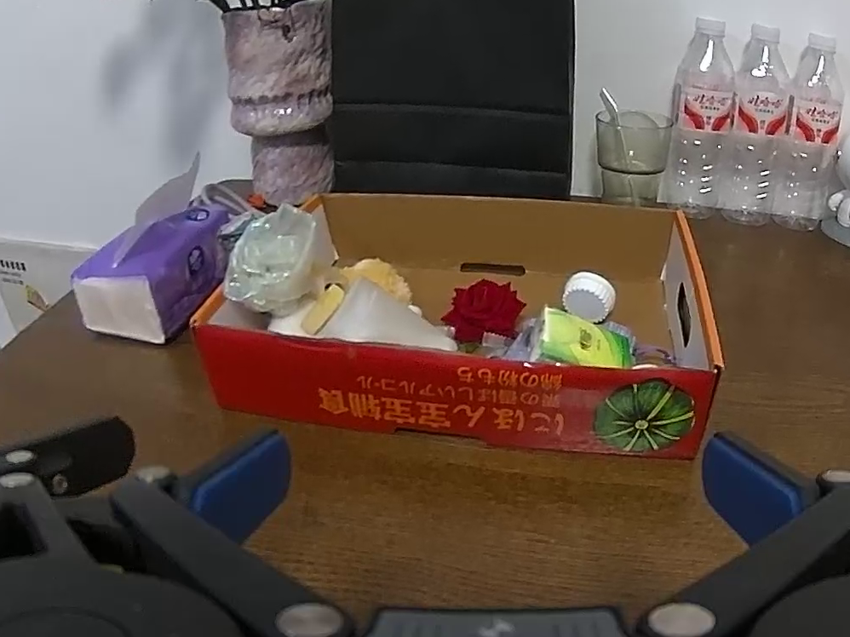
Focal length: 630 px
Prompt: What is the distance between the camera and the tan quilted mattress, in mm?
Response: not in frame

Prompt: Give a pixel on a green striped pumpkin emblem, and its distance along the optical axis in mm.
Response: (643, 419), 354 millimetres

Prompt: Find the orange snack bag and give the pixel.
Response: not in this picture

